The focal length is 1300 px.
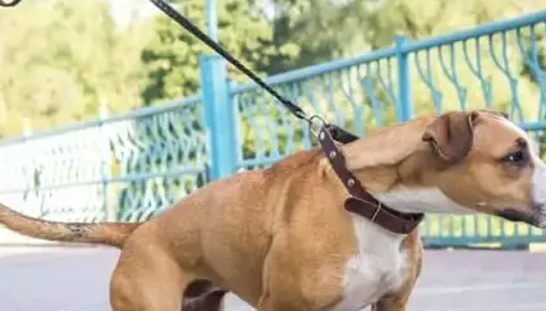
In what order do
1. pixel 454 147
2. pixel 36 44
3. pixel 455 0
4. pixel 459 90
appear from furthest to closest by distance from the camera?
pixel 36 44 → pixel 455 0 → pixel 459 90 → pixel 454 147

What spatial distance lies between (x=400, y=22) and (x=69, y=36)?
1678 cm

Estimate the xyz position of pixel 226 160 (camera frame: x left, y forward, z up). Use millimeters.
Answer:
(567, 16061, -63)

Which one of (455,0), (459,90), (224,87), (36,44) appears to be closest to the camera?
(459,90)

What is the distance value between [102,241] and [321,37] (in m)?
46.4

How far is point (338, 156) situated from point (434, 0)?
145ft

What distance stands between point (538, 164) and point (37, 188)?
20.8 metres

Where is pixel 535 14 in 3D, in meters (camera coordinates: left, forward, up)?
(-2.20, 11.05, 1.18)

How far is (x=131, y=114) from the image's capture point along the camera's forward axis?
759 inches

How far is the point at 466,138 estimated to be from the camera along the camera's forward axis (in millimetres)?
2985

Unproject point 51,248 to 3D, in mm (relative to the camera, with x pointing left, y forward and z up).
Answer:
(3372, 19753, -1421)

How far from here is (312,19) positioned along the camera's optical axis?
4955 centimetres

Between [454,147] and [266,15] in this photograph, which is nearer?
[454,147]

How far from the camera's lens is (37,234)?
11.3 feet

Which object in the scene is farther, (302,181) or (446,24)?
(446,24)

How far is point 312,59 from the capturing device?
50.8 meters

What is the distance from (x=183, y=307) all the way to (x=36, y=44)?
5426cm

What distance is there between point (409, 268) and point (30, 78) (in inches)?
2133

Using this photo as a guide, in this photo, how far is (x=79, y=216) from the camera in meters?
21.4

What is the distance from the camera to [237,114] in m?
16.1

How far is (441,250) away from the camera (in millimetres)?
12962

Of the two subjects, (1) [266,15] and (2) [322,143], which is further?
(1) [266,15]

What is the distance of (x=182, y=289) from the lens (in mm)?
3257
